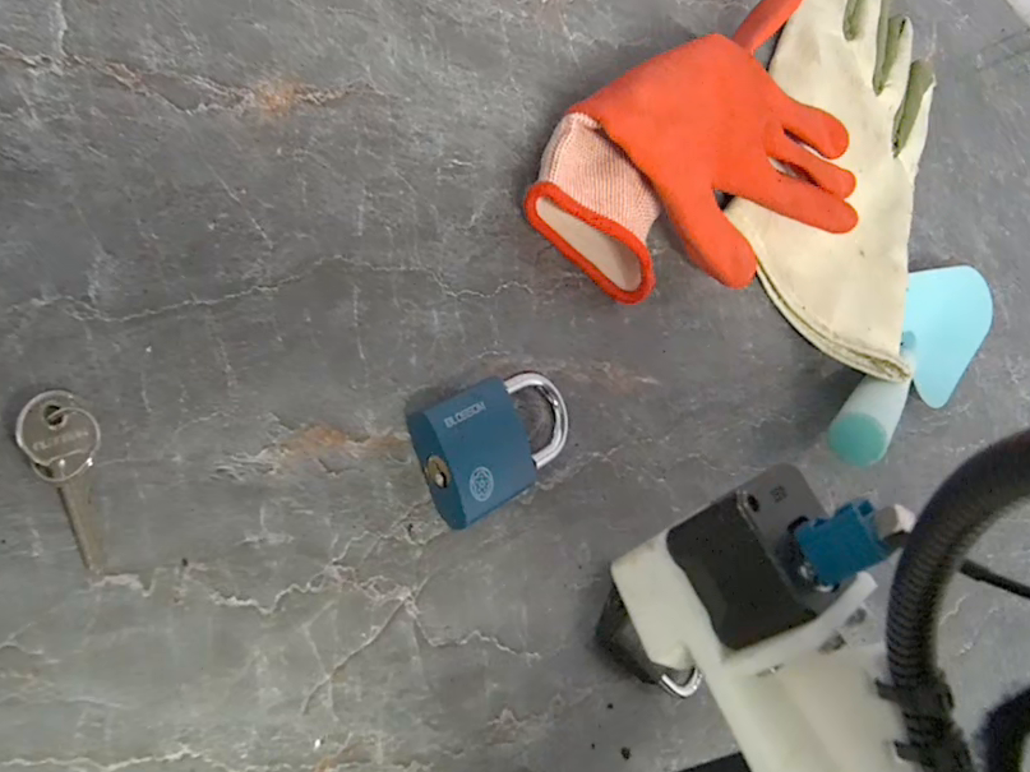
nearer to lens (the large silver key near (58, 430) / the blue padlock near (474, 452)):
the large silver key
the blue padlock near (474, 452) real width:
3.6 cm
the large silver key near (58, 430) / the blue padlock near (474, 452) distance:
12.2 cm
